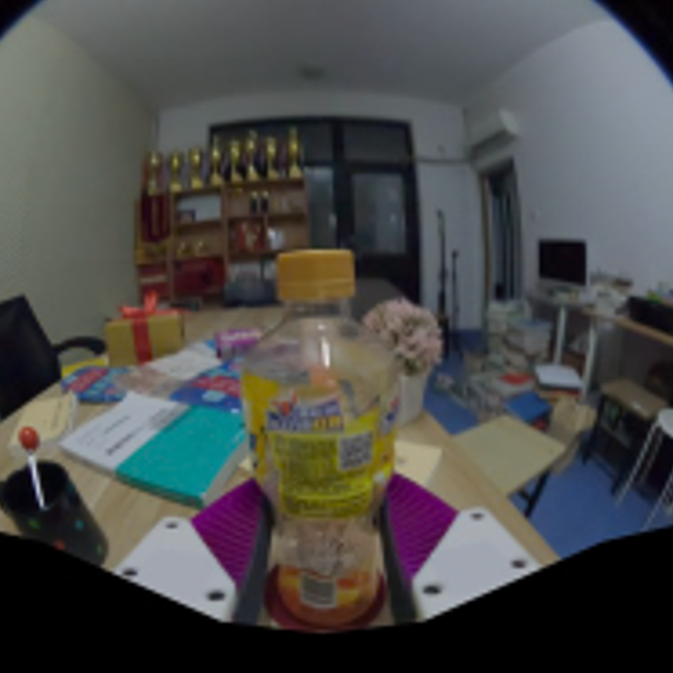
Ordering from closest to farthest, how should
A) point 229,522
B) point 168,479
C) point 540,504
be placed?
1. point 229,522
2. point 168,479
3. point 540,504

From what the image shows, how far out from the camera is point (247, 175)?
12.240 feet

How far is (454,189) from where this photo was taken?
4.158 m

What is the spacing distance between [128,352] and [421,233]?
13.730 ft

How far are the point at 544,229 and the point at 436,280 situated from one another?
1.932 m

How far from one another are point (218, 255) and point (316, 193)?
1553 millimetres

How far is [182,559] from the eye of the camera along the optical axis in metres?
0.078

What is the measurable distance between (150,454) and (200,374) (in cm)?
35.5

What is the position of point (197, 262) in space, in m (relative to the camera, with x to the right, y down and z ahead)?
(-1.857, -1.011, 3.889)

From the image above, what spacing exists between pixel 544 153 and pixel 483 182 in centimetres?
169.8

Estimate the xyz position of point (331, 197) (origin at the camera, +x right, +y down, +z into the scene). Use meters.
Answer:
(-0.059, -1.906, 4.044)

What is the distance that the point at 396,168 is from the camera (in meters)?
4.046

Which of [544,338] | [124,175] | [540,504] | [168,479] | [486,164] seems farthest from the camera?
[486,164]

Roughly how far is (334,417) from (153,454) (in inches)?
16.57

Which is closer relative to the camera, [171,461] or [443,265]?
[171,461]

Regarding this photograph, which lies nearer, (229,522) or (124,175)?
(229,522)

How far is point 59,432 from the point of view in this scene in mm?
435

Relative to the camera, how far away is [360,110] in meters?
3.708

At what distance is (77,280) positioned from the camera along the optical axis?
7.401 ft

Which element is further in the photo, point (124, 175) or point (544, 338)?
point (124, 175)

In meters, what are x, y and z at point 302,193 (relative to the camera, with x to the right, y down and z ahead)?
(-0.443, -1.919, 3.930)

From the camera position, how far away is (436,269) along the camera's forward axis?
441.6cm

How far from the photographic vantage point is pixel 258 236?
397.3 cm
